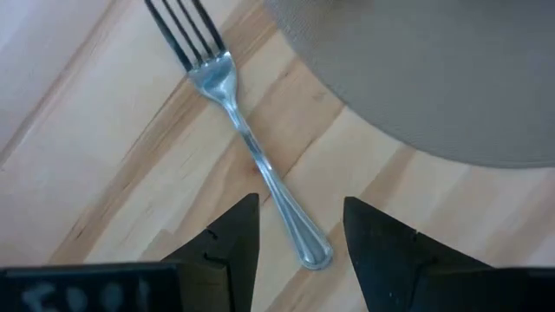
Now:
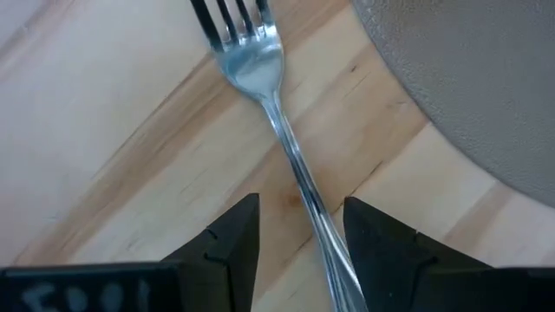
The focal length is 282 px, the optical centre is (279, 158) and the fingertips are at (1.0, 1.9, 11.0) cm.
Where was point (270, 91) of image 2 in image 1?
[229, 97]
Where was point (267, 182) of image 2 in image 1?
[233, 160]
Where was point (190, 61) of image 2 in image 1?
[173, 83]
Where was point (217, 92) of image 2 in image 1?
[193, 101]
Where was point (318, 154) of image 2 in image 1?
[268, 136]
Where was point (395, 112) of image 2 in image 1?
[320, 100]
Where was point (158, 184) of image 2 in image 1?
[161, 167]
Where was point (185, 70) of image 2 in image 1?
[170, 88]
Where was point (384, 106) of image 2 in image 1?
[311, 97]
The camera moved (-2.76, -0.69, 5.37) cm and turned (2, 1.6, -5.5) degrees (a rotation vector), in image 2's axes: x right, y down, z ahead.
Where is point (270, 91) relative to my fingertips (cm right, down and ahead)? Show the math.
In image 1: (229, 97)
Lens distortion: small
Without the rotation = (229, 97) rotated by (-2, -1.6, 5.5) degrees = (227, 102)
Parallax in x = 227 - 270 = -43 px
Pixels from centre = 227 - 279 = -52 px
Depth = (focal length * move right - pixels from centre * move ahead) / parallax = (282 * (-2.76) - (-52) * 5.37) / (-43) = (-778.32 - (-279.24)) / (-43) = -499.08 / (-43) = 11.6 cm
Right of the camera = (x - centre x) * depth / focal length = (270 - 279) * 11.6 / 282 = -0.4 cm
Down from the camera = (y - centre y) * depth / focal length = (91 - 158) * 11.6 / 282 = -2.8 cm
From the fingertips = (right, down, depth) - fingertips = (-0.4, -2.8, 11.6) - (1.0, 1.9, 11.0) = (-1.4, -4.7, 0.6) cm
Would closing now pinch that exact spot? no
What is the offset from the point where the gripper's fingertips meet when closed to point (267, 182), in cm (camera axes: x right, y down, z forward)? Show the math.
In image 1: (233, 160)
Lens distortion: small
Without the rotation = (233, 160) rotated by (-2, -1.6, 5.5) degrees = (224, 165)
Parallax in x = 224 - 267 = -43 px
Pixels from centre = 224 - 279 = -55 px
Depth = (focal length * move right - pixels from centre * move ahead) / parallax = (282 * (-2.76) - (-55) * 5.37) / (-43) = (-778.32 - (-295.35)) / (-43) = -482.97 / (-43) = 11.2 cm
Right of the camera = (x - centre x) * depth / focal length = (267 - 279) * 11.2 / 282 = -0.5 cm
Down from the camera = (y - centre y) * depth / focal length = (182 - 158) * 11.2 / 282 = 1.0 cm
From the fingertips = (right, down, depth) - fingertips = (-0.5, 1.0, 11.2) - (1.0, 1.9, 11.0) = (-1.5, -0.9, 0.2) cm
Would closing now pinch that exact spot? maybe
